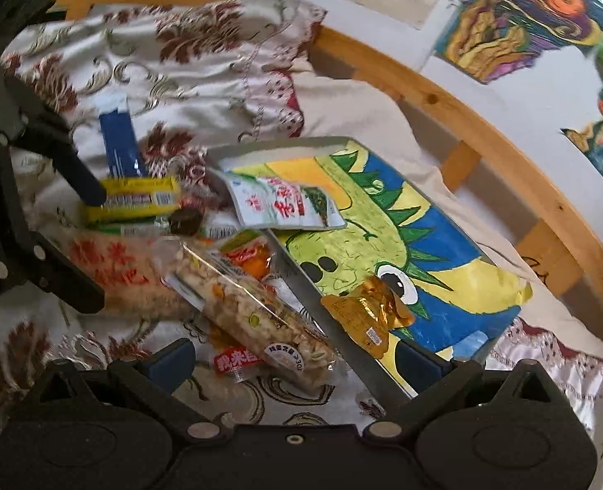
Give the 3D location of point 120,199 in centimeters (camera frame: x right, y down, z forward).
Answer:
(-17.0, -4.5, 25.5)

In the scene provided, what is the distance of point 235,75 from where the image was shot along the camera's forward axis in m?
0.467

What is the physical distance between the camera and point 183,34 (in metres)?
0.388

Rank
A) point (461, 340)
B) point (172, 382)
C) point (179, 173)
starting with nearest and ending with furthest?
point (172, 382) < point (461, 340) < point (179, 173)

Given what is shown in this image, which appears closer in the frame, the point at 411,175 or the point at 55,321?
the point at 55,321

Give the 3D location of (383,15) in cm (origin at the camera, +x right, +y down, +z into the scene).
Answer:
(18.6, -52.0, 54.1)

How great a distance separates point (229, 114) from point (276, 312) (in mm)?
320

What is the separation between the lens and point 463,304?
32.4 cm

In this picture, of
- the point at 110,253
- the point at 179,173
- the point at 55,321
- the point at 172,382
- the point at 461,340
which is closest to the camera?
the point at 172,382

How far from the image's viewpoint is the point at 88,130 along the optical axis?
27.3 cm

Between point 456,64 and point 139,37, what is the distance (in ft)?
1.829

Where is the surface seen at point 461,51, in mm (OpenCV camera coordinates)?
(310, -382, 456)

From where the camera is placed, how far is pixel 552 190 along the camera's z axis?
0.360 meters

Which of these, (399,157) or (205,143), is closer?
(205,143)

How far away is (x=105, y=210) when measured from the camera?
24.1cm

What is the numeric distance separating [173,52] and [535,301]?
2.180 feet

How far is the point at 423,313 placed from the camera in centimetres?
29.7

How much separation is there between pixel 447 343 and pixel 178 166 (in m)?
0.354

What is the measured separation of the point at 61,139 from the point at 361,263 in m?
0.297

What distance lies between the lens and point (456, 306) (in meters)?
0.320

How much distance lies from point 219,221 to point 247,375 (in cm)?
17.2

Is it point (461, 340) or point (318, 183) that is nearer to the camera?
point (461, 340)

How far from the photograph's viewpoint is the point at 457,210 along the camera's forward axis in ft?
1.390
